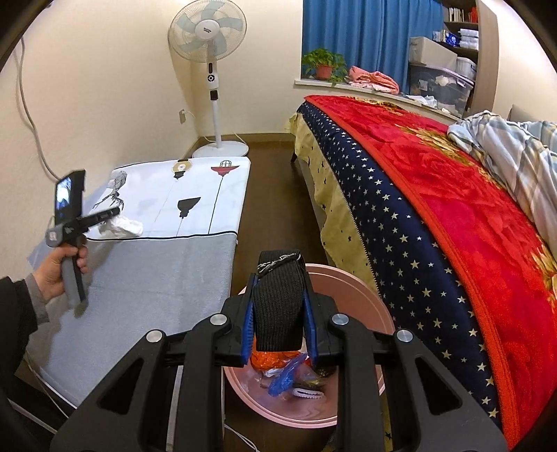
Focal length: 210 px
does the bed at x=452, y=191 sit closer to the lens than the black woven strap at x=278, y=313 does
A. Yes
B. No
B.
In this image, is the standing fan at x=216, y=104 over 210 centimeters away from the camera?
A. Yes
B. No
B.
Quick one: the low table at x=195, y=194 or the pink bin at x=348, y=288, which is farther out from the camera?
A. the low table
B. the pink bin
A.
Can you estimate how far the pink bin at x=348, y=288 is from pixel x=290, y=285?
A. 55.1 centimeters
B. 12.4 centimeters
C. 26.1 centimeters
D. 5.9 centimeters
C.
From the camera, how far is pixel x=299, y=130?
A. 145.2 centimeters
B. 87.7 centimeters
B.
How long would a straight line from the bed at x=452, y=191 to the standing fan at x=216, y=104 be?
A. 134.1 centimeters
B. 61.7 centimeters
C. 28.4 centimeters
A.
